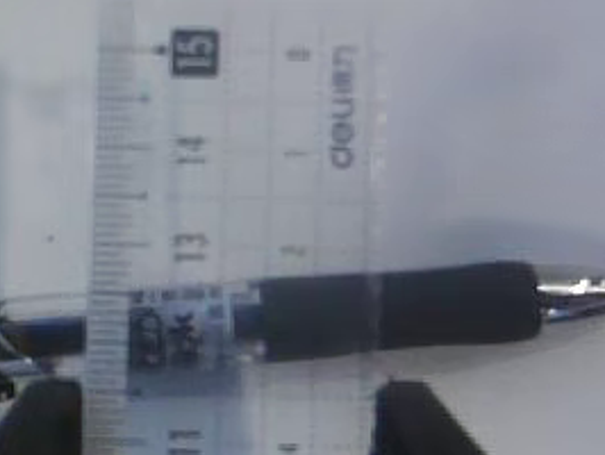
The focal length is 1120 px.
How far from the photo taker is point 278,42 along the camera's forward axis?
0.162 meters

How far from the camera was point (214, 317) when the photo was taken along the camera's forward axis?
0.156 metres

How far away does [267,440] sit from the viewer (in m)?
0.159

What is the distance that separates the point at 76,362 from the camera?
0.155 metres

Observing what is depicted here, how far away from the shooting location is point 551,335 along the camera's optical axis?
166mm

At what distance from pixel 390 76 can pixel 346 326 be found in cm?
3.7

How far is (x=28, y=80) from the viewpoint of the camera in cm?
15.9

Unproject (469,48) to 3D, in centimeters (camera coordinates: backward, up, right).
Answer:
(-16.4, 2.6, 2.4)

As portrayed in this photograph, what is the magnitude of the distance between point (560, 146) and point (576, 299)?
0.022 m

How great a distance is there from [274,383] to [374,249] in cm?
2.4

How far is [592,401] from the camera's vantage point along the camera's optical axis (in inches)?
6.55

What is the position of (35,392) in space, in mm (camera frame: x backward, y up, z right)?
(-115, -17, -28)

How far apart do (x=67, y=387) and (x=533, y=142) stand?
8.1cm

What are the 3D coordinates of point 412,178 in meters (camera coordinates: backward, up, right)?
(-0.164, 0.007, 0.016)

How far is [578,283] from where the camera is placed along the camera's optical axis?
0.160m

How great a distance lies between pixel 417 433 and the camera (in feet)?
0.349

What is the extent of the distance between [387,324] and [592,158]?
39 mm
